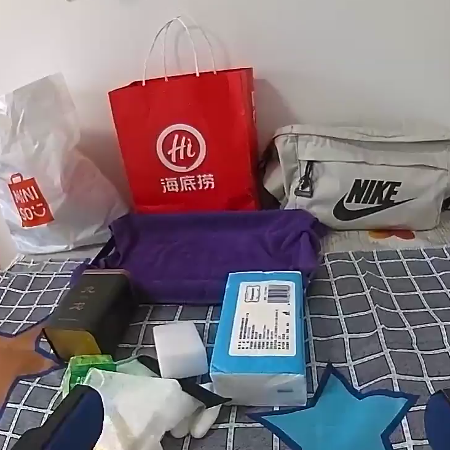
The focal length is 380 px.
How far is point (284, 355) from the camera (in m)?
0.353
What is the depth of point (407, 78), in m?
0.621
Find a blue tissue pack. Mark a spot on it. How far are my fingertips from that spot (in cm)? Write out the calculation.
Where the fingertips would meet: at (267, 384), depth ~ 12.9 cm
Blue tissue pack: at (258, 351), depth ~ 35.8 cm
Ahead = object depth - fingertip depth = 35.8 - 12.9 = 22.9 cm
Right of the fingertips ~ -0.7 cm
Down from the fingertips ~ 3.2 cm
Distance = sqrt(ahead**2 + right**2 + down**2) = sqrt(22.9**2 + (-0.7)**2 + 3.2**2) = 23.1 cm
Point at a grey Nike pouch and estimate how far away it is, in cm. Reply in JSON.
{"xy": [357, 177], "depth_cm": 59.6}
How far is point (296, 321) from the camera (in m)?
0.390
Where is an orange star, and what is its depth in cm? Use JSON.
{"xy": [12, 357], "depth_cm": 43.5}
